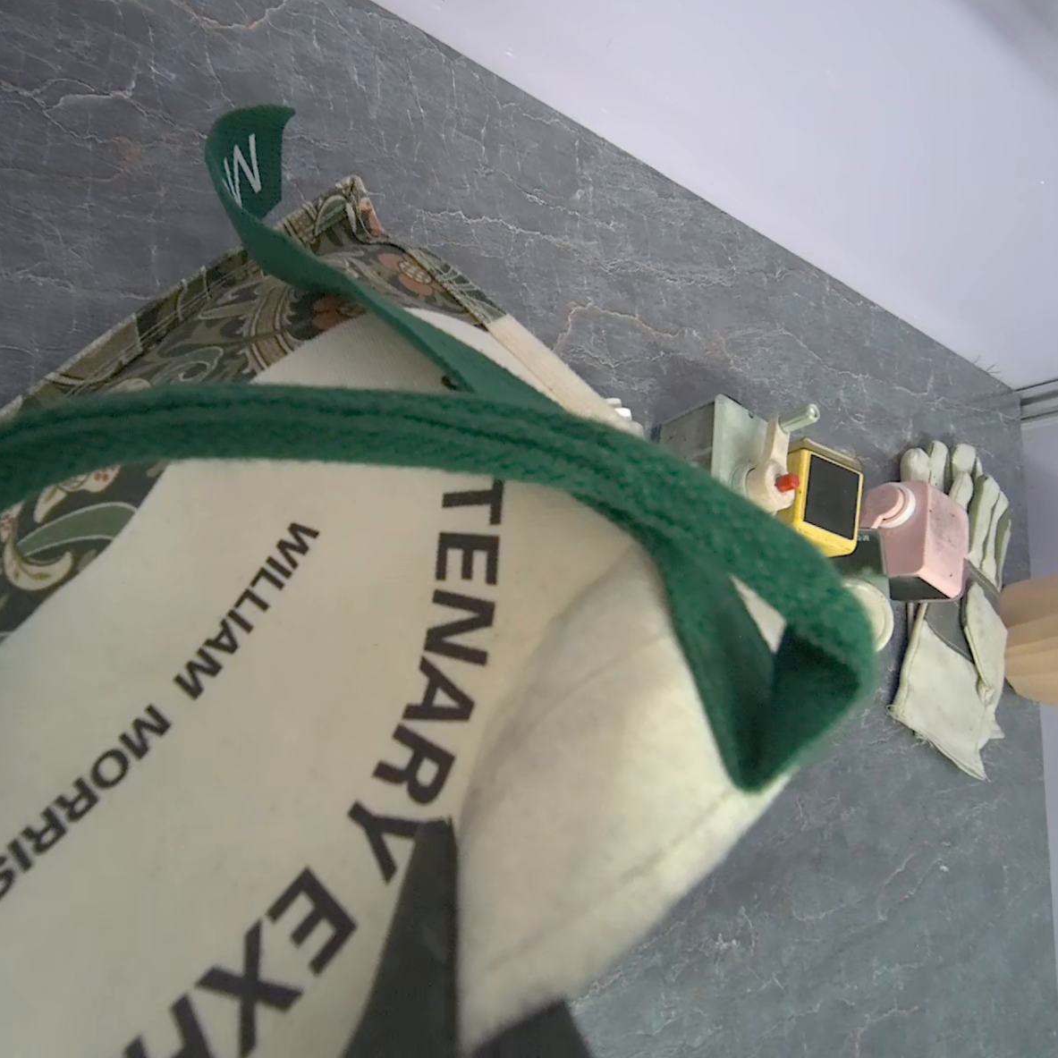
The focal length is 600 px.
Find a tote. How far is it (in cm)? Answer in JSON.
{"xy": [409, 613], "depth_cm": 11.2}
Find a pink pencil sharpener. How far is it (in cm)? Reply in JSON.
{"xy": [916, 515], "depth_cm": 47.9}
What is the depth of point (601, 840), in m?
0.074
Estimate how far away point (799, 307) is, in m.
0.518
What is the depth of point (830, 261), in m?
0.537
